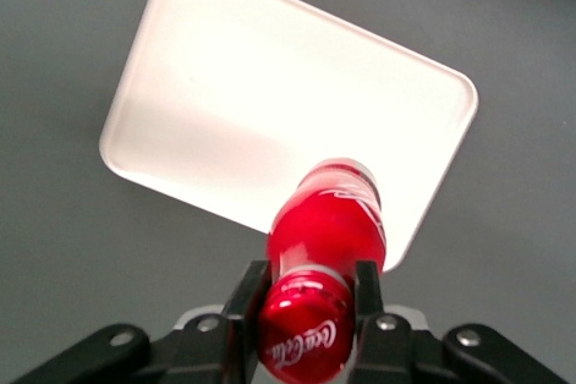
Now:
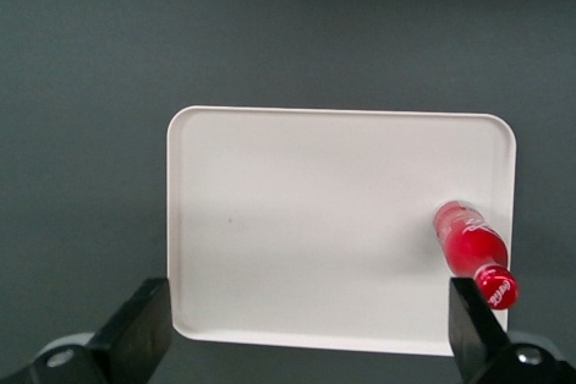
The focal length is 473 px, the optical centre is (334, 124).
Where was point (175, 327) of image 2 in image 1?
[103, 157]
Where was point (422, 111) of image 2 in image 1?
[409, 49]
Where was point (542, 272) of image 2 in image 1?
[447, 221]
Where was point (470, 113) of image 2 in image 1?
[448, 67]
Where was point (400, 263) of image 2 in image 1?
hidden
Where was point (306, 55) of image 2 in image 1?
out of view
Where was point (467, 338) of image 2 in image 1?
on the gripper
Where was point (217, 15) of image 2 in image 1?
out of view
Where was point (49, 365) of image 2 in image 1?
on the gripper
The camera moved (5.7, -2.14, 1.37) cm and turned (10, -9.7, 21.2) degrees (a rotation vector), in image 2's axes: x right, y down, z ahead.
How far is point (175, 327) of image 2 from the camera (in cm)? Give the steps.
Same point in image 1: (103, 157)
Lens distortion: small
With the camera's turn undone = (103, 157) rotated by (-10, 9.7, -21.2) degrees = (228, 302)
Parallax in x = 228 - 175 = 53 px
Pixels from centre = 228 - 334 = -106 px
Depth = (focal length * move right - pixels from centre * move ahead) / parallax = (473 * 5.7 - (-106) * 1.37) / 53 = (2696.1 - (-145.22)) / 53 = 2841.32 / 53 = 53.6 cm
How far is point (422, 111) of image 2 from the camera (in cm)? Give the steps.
Same point in image 1: (409, 49)
Lens distortion: small
With the camera's turn undone = (409, 49) rotated by (-10, 9.7, -21.2) degrees = (472, 92)
Parallax in x = 472 - 422 = 50 px
Pixels from centre = 472 - 334 = 138 px
Depth = (focal length * move right - pixels from centre * move ahead) / parallax = (473 * 5.7 - 138 * 1.37) / 50 = (2696.1 - 189.06) / 50 = 2507.04 / 50 = 50.1 cm
